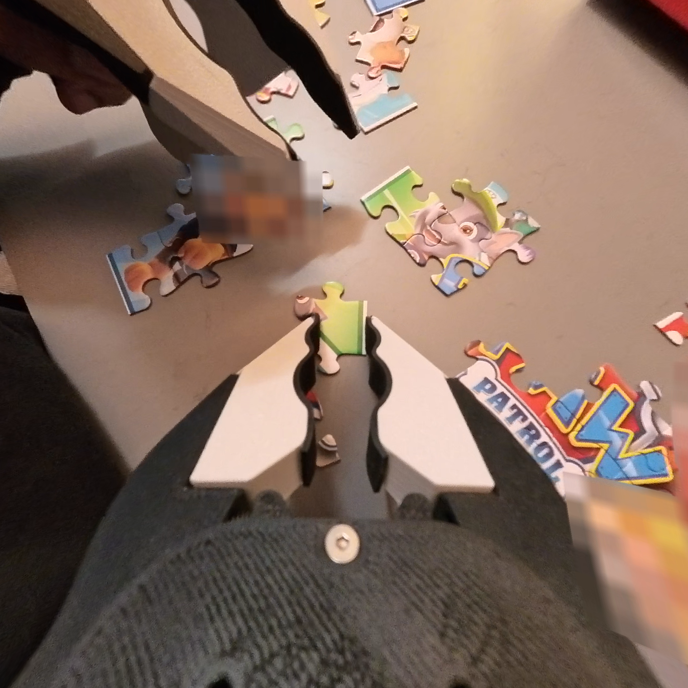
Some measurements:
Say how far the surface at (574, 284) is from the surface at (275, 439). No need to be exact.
0.17 metres
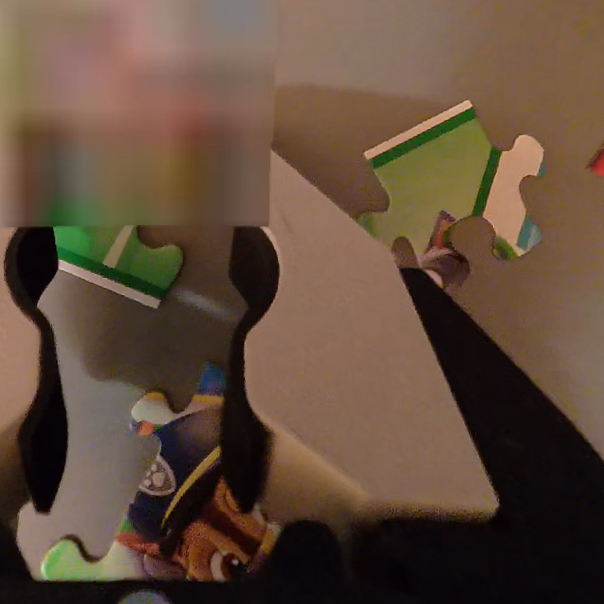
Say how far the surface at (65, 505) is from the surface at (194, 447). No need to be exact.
0.03 metres
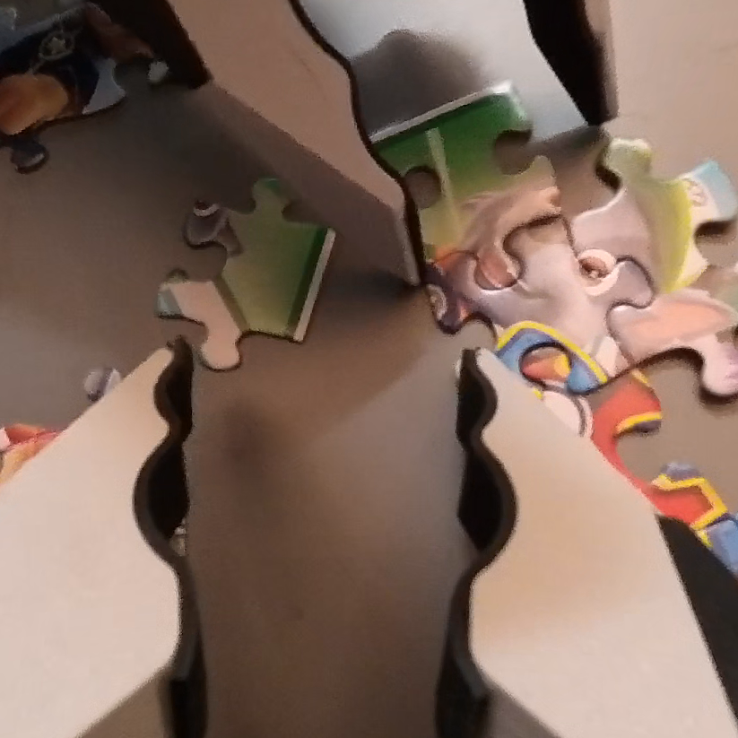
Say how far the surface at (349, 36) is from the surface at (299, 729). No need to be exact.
0.17 metres
